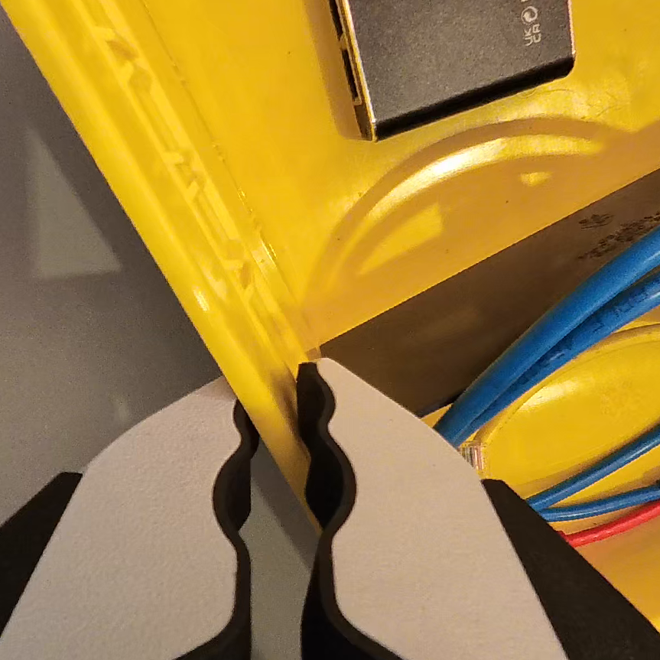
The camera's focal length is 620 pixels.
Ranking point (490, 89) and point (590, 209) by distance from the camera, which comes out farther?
Between point (490, 89) and point (590, 209), the greater distance from the camera belongs to point (590, 209).

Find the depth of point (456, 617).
Point (456, 617) appears at a camera distance of 70 mm.

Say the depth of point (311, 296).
From the viewpoint of this photo, point (311, 296) is 209 mm away.

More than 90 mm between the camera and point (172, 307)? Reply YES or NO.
YES

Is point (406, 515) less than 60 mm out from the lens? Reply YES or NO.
NO

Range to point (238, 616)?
The camera sees point (238, 616) at a depth of 68 mm.

